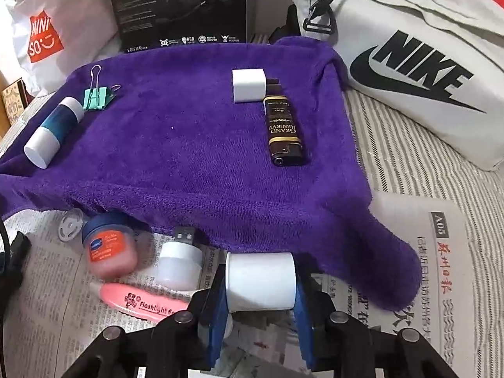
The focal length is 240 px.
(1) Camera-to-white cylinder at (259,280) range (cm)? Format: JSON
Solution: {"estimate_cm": 10}
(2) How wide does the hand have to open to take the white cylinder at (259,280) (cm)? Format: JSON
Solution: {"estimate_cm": 3}
